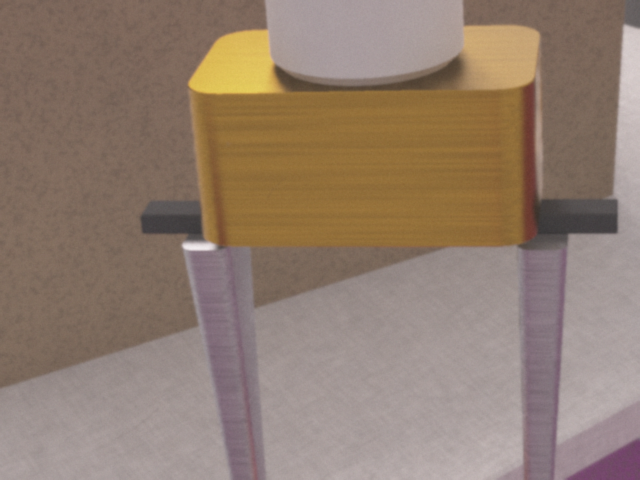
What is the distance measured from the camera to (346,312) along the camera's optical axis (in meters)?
0.93

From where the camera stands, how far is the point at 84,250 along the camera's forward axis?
869mm

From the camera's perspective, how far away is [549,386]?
49.1 cm

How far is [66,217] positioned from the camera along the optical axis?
85.4 cm

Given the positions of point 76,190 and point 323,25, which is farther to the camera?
point 76,190

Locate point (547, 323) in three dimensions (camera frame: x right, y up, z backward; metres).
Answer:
(0.063, -0.023, -0.481)

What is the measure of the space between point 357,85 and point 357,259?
500 mm

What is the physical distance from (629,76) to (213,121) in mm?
692

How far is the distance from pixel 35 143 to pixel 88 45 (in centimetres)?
5.5

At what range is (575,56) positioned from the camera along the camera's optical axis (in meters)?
0.94

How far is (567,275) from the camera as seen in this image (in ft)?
3.10

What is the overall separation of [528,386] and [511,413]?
37.2cm

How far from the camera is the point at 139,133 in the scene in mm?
845

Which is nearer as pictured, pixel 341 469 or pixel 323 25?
pixel 323 25

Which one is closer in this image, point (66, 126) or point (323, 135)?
point (323, 135)

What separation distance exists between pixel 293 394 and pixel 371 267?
0.352ft

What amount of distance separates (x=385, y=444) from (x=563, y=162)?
0.22 meters

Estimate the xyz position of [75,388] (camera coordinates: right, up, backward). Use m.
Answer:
(-0.125, -0.076, -0.891)

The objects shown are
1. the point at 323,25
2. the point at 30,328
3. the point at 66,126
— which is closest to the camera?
the point at 323,25

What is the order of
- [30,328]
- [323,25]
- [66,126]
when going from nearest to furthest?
[323,25] < [66,126] < [30,328]

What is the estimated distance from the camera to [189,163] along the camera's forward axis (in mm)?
867

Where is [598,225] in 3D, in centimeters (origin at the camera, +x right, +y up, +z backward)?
(7.6, 0.4, -47.5)

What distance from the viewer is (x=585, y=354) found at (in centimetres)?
89.2
